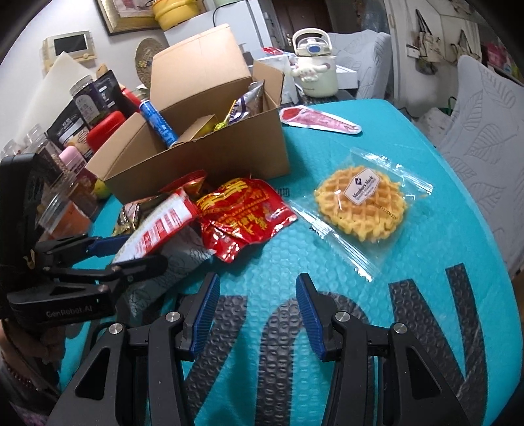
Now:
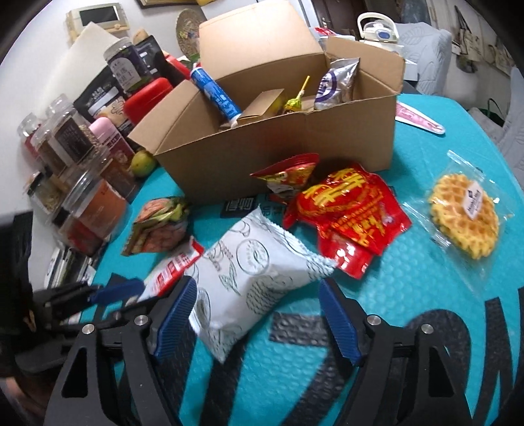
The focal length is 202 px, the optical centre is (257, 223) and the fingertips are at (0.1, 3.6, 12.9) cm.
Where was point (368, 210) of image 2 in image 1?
[248, 209]
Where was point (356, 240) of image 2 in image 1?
[232, 233]
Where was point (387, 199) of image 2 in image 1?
[272, 199]
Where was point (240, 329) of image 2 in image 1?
[148, 294]
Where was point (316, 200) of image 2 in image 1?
[202, 206]
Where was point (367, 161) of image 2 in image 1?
[265, 169]
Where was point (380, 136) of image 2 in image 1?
[272, 145]
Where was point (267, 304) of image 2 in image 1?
[169, 280]
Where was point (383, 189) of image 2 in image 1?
[269, 191]
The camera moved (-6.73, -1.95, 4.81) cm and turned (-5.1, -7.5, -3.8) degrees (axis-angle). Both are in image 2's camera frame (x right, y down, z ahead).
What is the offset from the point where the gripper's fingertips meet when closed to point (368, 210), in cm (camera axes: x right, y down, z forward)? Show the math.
Match in image 1: (248, 209)
Lens distortion: too large to triangulate
Estimated depth ≈ 13.7 cm
Right of the camera ≈ 8.5 cm
Down from the camera ≈ -1.0 cm
Offset = (right, down, depth) − fingertips = (8.5, -1.0, 13.7) − (0.1, 3.6, 12.9) = (8.4, -4.6, 0.8) cm
Between the fingers? no
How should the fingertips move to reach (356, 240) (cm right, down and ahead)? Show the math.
Match in image 1: (232, 233)
Lens distortion: too large to triangulate
Estimated depth ≈ 12.5 cm
Right of the camera ≈ 6.7 cm
Down from the camera ≈ 1.1 cm
Offset = (right, down, depth) − fingertips = (6.7, 1.1, 12.5) − (0.1, 3.6, 12.9) = (6.6, -2.5, -0.4) cm
Between the fingers? no
